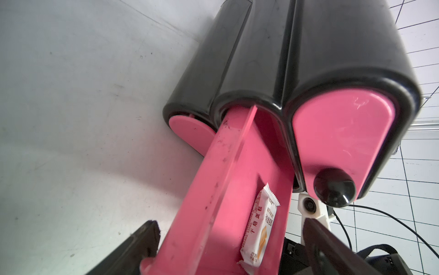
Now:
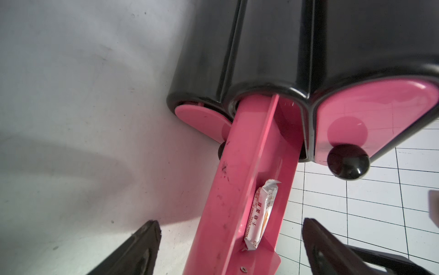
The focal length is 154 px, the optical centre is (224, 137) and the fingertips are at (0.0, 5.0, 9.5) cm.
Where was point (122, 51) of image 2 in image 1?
[131, 87]
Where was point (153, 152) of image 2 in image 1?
[156, 170]
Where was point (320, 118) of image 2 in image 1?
[296, 131]
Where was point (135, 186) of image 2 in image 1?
[140, 201]
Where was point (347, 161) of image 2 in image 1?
[333, 186]
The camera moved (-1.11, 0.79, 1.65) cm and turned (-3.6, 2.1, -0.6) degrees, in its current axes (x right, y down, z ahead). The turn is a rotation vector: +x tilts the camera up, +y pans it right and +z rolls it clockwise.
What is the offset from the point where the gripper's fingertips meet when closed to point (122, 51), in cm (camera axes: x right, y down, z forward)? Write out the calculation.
Same point in image 1: (131, 87)
Lens distortion: small, but non-square pixels can throw off triangulation
Depth: about 10.9 cm
Right of the camera: about -7.3 cm
Down from the camera: about -5.7 cm
Offset = (right, down, depth) - fingertips = (-7.3, -5.7, 10.9) - (0.0, 5.0, 9.5) = (-7.3, -10.7, 1.4) cm
Would the fingertips close on that exact spot? no
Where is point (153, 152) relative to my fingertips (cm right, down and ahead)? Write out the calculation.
Same point in image 1: (156, 170)
Lens distortion: small
Corrected for the turn = (156, 170) rotated by (3.6, -2.1, 0.6) degrees = (150, 160)
Parallax in y = 160 - 152 = 8 px, too small to triangulate
Depth: about 13.5 cm
Right of the camera = (x - centre x) * depth / focal length = (153 - 224) * 13.5 / 154 = -6.2 cm
Down from the camera = (y - centre y) * depth / focal length = (152 - 137) * 13.5 / 154 = 1.3 cm
Offset = (right, down, depth) - fingertips = (-6.2, 1.3, 13.5) - (0.0, 5.0, 9.5) = (-6.2, -3.7, 4.0) cm
Would the fingertips close on that exact spot? no
